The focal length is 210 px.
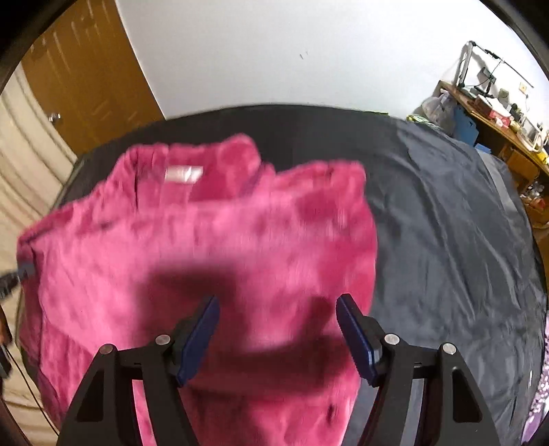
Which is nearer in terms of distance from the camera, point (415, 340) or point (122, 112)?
point (415, 340)

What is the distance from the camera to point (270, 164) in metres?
0.275

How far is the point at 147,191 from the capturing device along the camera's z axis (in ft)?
0.750

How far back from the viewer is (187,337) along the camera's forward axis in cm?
7.7

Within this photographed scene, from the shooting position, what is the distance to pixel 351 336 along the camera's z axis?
89mm

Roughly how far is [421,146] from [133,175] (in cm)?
44.3

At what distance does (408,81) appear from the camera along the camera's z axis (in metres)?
0.898

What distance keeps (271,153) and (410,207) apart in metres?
0.199

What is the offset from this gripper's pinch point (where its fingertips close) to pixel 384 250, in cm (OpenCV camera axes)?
(11.0, -2.4, 6.9)

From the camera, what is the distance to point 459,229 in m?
0.197

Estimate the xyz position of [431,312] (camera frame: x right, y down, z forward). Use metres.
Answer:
(0.153, 0.073, 0.161)

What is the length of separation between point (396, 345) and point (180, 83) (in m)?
1.911

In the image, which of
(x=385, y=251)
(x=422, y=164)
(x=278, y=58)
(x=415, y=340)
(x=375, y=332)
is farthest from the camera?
(x=278, y=58)

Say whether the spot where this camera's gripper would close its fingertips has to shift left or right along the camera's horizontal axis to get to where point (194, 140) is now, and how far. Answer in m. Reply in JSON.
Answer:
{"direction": "left", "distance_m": 0.144}

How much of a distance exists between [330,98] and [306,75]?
0.787 feet

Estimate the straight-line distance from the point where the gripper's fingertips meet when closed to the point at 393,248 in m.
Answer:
0.142

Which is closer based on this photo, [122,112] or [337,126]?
[337,126]

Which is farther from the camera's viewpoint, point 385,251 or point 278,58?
point 278,58

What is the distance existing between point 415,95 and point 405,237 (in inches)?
58.11

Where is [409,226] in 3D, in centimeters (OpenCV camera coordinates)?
(15.2, -1.5, 20.8)

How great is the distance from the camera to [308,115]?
1.048 feet

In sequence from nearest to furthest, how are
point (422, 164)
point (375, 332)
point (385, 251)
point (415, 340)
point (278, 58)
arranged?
point (375, 332)
point (415, 340)
point (385, 251)
point (422, 164)
point (278, 58)

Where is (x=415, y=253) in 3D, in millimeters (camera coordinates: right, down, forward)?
(149, 15, 193)

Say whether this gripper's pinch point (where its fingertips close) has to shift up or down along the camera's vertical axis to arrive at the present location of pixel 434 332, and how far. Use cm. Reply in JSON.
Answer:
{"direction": "down", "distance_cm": 5.5}

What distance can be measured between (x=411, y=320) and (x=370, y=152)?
0.229 m

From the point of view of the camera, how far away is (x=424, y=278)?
0.587ft

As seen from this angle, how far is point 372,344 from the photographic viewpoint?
7.1 centimetres
